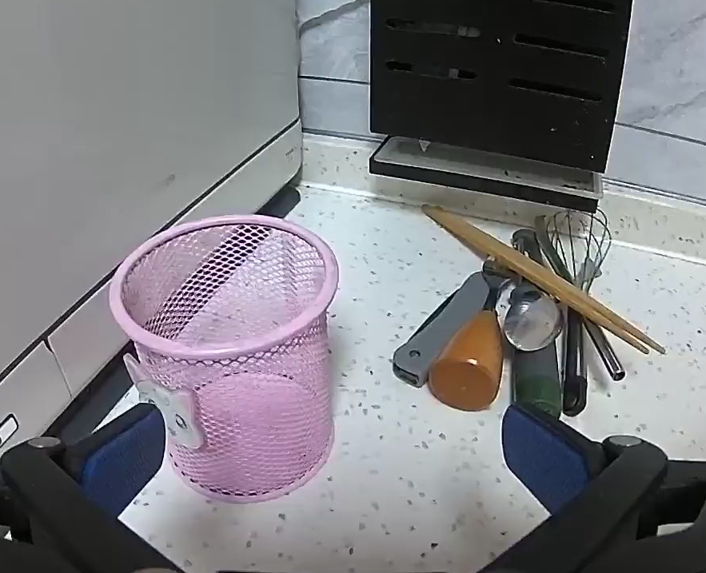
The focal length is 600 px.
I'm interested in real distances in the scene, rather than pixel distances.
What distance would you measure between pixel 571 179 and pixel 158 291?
10.99 inches

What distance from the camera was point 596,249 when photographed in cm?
41.3

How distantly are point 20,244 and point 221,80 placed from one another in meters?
0.165

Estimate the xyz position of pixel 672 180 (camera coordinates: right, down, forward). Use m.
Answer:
(0.235, -0.076, 0.388)

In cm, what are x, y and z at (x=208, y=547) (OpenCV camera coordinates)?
(-6.0, 11.2, 23.1)

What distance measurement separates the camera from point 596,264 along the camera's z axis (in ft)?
1.298

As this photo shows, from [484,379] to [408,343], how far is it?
53 mm

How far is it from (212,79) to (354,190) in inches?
7.04

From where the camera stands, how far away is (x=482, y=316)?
12.40 inches

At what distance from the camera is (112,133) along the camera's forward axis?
0.831 feet

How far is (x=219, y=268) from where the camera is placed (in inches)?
10.44

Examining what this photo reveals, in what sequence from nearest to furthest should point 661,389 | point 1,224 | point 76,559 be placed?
point 76,559
point 1,224
point 661,389

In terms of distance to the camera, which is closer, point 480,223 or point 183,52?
point 183,52

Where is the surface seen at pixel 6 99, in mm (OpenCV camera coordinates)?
(-129, -70, 188)

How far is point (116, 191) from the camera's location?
0.267 m

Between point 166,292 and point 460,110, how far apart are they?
0.221 meters

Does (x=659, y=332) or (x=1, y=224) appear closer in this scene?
(x=1, y=224)

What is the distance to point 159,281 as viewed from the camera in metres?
0.248

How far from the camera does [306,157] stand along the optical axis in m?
0.474

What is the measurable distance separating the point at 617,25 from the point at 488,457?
24.9cm

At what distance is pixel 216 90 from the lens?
32.9cm

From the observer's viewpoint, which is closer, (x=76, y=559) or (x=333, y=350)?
(x=76, y=559)

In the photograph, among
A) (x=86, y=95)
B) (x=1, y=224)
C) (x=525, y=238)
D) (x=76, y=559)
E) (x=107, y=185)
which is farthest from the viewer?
(x=525, y=238)
